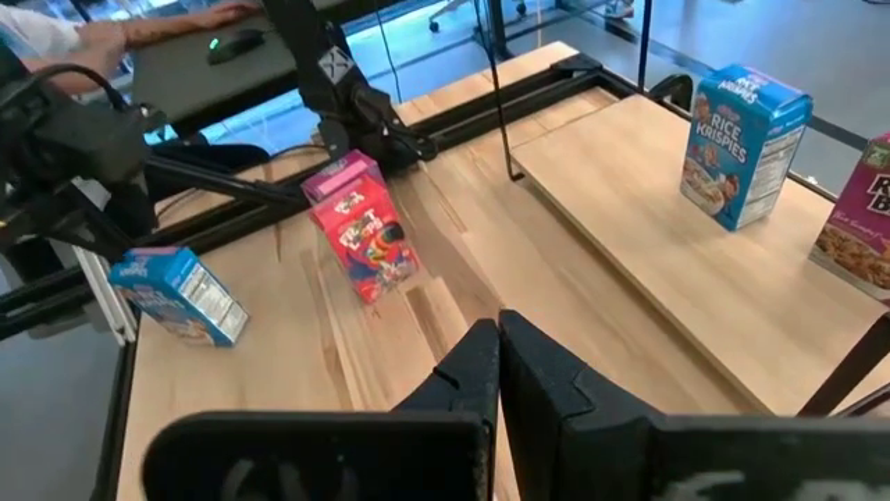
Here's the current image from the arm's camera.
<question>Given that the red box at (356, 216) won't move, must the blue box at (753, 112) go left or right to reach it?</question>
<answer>left</answer>
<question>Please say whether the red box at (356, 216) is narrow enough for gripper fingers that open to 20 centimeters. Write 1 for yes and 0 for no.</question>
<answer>1</answer>
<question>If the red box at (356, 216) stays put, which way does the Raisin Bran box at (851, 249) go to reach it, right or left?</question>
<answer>left</answer>
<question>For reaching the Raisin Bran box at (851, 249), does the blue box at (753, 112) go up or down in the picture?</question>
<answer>down</answer>
